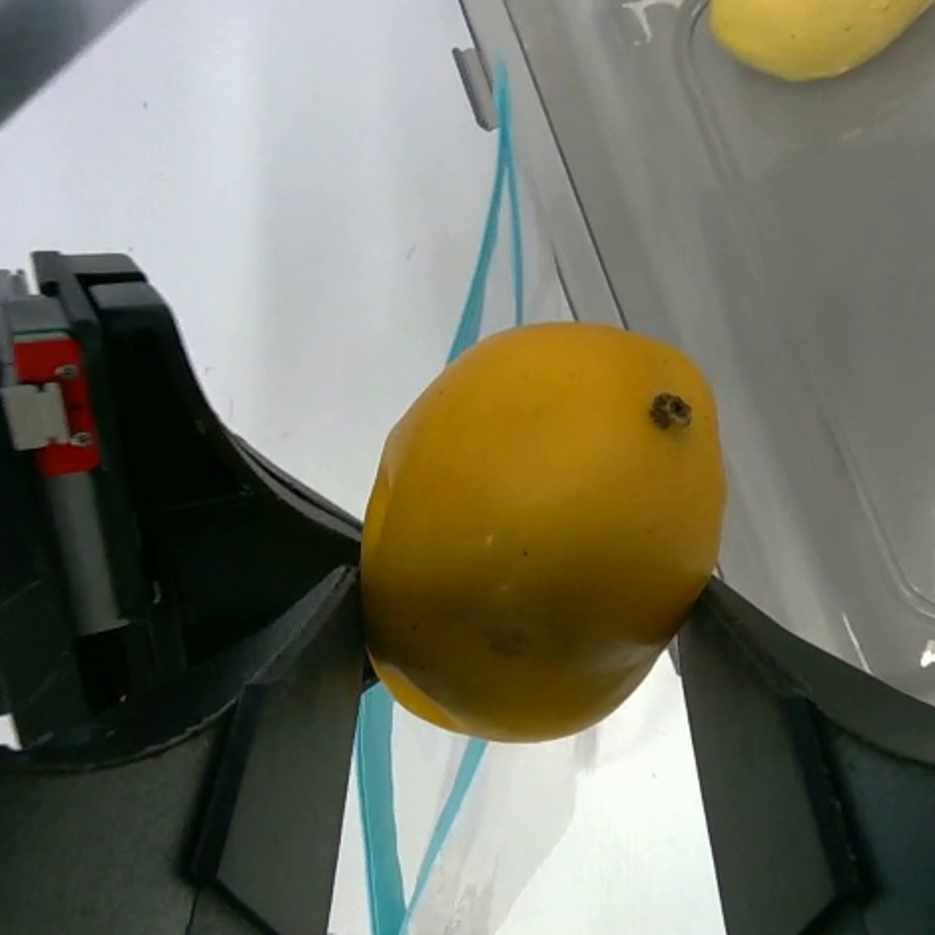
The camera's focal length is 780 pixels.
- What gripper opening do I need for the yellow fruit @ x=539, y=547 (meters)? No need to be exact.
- 0.06m
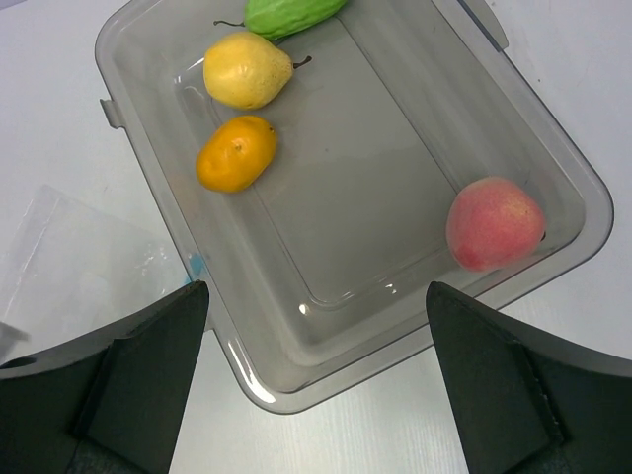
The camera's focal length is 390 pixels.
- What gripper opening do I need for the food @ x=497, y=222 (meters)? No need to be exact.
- 0.07m
